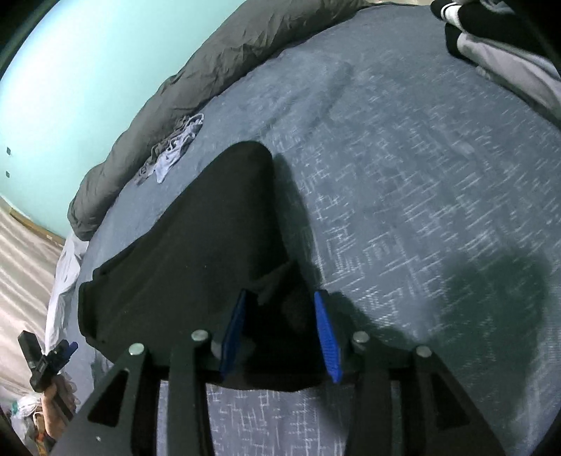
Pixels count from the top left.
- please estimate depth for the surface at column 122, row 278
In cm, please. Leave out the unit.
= 25.5
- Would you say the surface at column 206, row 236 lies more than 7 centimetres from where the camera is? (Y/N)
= Y.
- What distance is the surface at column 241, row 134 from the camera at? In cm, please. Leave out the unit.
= 31.3
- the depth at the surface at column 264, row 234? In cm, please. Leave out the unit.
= 15.1
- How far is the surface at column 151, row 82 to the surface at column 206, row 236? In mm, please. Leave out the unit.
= 1039
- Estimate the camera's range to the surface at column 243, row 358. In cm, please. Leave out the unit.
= 10.3
